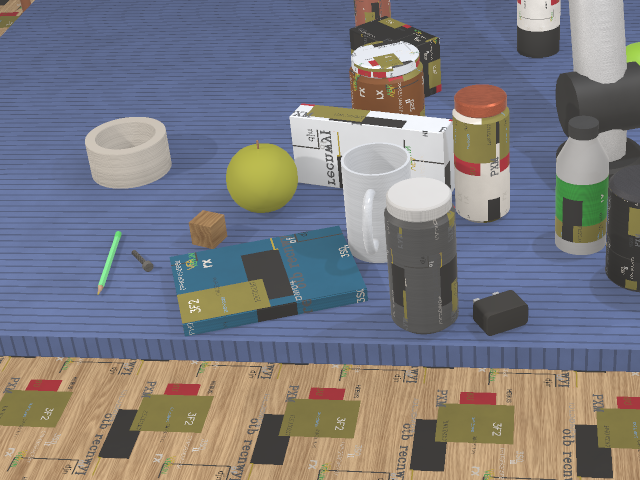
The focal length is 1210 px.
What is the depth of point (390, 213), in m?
1.124
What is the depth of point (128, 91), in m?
1.733
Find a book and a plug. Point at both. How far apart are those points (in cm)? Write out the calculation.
Book: at (266, 280), depth ≈ 125.8 cm
Plug: at (500, 312), depth ≈ 115.8 cm
Offset in the image plane ≈ 23.1 cm
Depth offset = 125.8 - 115.8 = 10.0 cm
Straight-line distance = √(offset in the image plane² + depth offset²) = √(23.1² + 10.0²) = 25.2 cm
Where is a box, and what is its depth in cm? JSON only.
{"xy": [357, 127], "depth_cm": 138.4}
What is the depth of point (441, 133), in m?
1.344
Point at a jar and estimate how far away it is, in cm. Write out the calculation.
Pixel: (421, 255)
Opposite edges: (418, 178), (423, 333)
Size in the image = √((423 - 418)² + (333 - 178)²) = 155 px
True size ≈ 15.1 cm
Distance = focal length · true size / size in the image = 1210 · 15.1 / 155 = 117.9 cm
